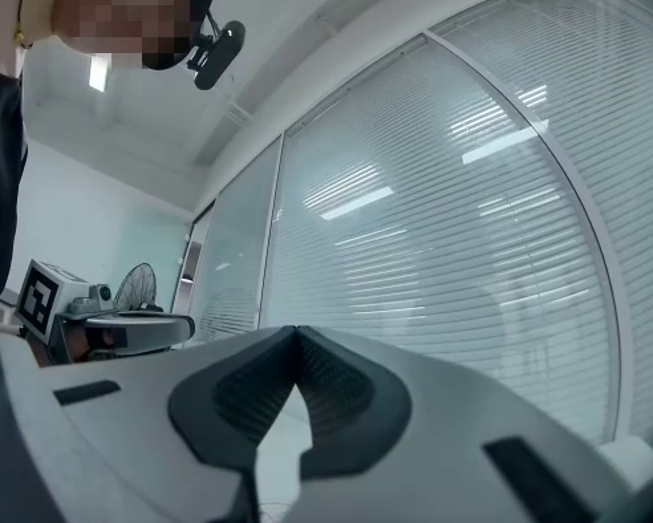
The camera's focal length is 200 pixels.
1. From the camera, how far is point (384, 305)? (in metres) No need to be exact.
Around 0.55 metres.
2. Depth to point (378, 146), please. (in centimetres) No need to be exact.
Around 69 centimetres.
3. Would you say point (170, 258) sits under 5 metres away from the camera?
Yes.
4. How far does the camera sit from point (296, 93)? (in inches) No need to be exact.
Around 49 inches.
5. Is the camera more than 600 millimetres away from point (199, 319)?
Yes.
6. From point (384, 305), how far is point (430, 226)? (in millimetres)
Around 248 millimetres.
